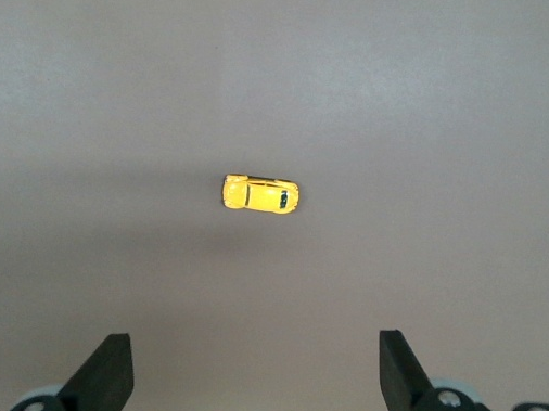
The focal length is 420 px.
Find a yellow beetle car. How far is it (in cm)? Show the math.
Location: (254, 193)
Edges: (222, 190), (299, 198)
Size in the image = √((299 − 222)² + (198 − 190)²) = 77 px
Actual size ≈ 10.5 cm
Depth = focal length × actual size / size in the image = 420 × 10.5 / 77 = 57.3 cm
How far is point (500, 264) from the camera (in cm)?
61.1
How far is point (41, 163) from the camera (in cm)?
60.4
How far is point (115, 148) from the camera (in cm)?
59.8
